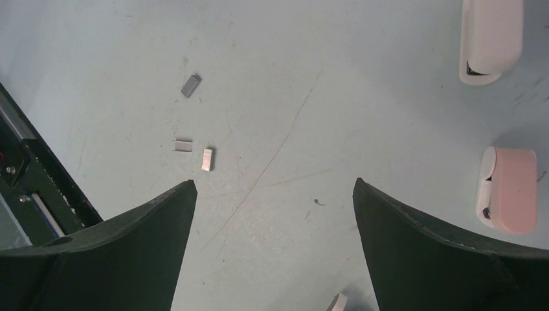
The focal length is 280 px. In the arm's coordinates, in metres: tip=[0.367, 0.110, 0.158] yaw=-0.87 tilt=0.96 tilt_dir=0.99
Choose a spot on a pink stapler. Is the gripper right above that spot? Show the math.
Pink stapler: pixel (507, 183)
Spot straight below the gripper: (328, 173)
Offset right in the picture ≈ 0.139 m
Offset up in the picture ≈ -0.003 m
Picture right, in the arm's axes = (cos(yaw), sin(yaw)) = (cos(-0.87), sin(-0.87)) = (0.645, -0.764)
Picture up, in the arm's axes = (-sin(yaw), cos(yaw)) = (0.764, 0.645)
Move = offset right × picture right + offset up × picture up = 0.139 × (0.645, -0.764) + (-0.003) × (0.764, 0.645) = (0.087, -0.108) m
Target = tip + move = (0.367, 0.110) + (0.087, -0.108) = (0.454, 0.002) m
Distance to move = √(0.087² + (-0.108)²) = 0.139 m
Lined up (within 0.02 m)? 0.139 ≥ 0.02, so no
